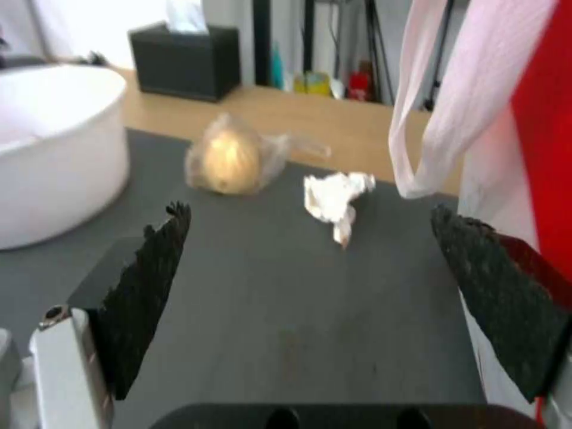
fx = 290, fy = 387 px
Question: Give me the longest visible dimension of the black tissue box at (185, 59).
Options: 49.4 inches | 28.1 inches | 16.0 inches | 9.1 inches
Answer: 9.1 inches

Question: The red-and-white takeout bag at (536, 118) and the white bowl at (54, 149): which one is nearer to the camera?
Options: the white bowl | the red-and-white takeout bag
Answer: the red-and-white takeout bag

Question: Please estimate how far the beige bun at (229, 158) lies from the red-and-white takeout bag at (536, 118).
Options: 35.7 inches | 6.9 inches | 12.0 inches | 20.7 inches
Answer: 12.0 inches

